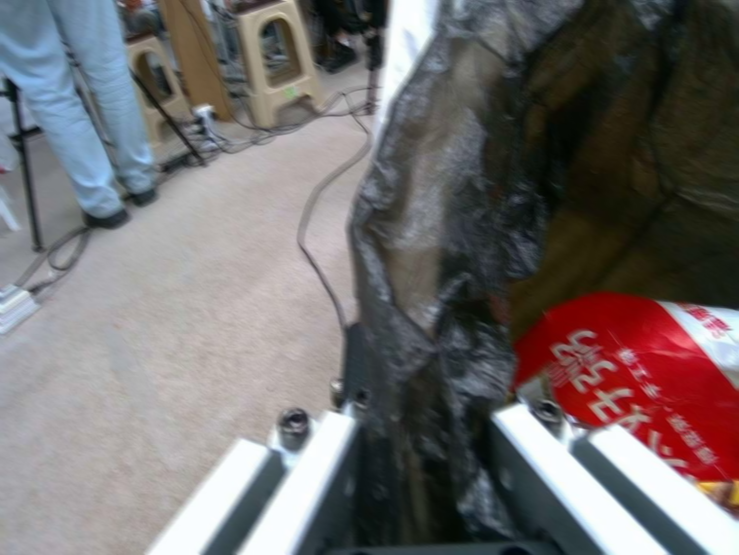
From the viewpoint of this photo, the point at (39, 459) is 70.3 cm away.
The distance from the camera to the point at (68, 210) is 156.6 cm.
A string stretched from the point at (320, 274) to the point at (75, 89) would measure 107.0 cm.
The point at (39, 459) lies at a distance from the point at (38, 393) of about 18.3 cm.
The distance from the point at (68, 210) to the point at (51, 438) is 114.4 cm.
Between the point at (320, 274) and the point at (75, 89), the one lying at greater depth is the point at (75, 89).
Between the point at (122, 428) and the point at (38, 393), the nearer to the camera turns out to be the point at (122, 428).
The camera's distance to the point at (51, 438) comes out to 73.4 cm.
